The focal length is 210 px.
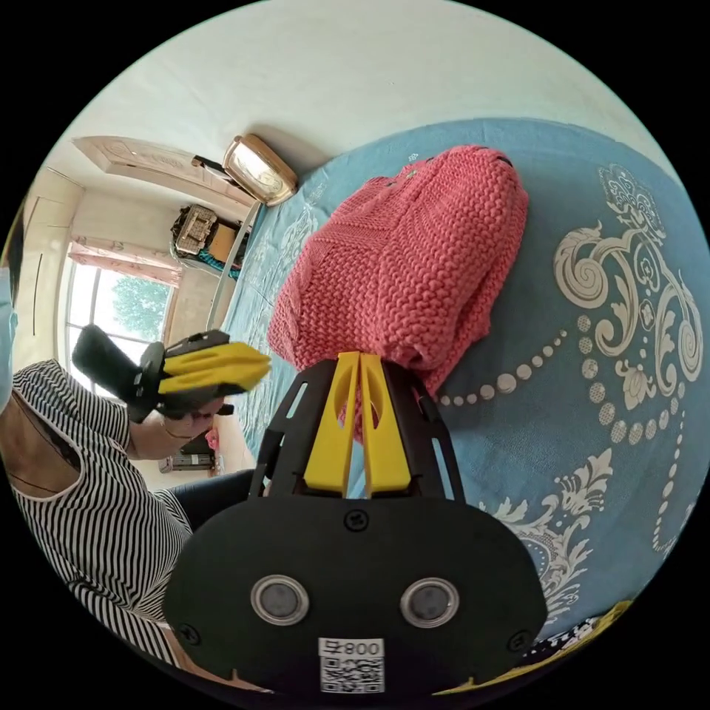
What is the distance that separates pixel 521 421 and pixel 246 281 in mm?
1143

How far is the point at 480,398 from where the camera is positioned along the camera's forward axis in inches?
8.14

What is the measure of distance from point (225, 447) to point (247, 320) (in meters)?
2.86

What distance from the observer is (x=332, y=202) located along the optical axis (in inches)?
18.82

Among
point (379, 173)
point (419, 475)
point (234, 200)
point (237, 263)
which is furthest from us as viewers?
point (237, 263)

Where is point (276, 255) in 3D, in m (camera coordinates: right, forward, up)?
(-0.306, 0.685, 0.390)

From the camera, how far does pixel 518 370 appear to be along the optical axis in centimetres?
18.2

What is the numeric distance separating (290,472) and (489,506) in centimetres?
23.8

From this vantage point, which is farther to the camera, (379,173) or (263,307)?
(263,307)

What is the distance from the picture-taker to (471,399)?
0.702 ft

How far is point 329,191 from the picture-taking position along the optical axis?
19.95 inches

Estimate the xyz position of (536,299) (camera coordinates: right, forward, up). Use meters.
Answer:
(0.197, 0.173, 0.066)

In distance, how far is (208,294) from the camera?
2.54 m

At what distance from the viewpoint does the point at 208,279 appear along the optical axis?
2.46 meters

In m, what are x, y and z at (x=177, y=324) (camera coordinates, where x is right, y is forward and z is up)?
(-2.764, 2.408, 0.541)

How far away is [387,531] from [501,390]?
21.0cm

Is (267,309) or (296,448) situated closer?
(296,448)

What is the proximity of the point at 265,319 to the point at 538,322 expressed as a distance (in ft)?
2.31

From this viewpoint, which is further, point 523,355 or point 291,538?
point 523,355

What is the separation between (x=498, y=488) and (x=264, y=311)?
76.0 centimetres

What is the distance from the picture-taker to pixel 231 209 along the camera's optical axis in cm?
153.4

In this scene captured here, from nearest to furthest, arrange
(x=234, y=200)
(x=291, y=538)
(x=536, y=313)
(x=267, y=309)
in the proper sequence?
(x=291, y=538)
(x=536, y=313)
(x=267, y=309)
(x=234, y=200)

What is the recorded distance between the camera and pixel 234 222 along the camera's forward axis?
184.4 centimetres
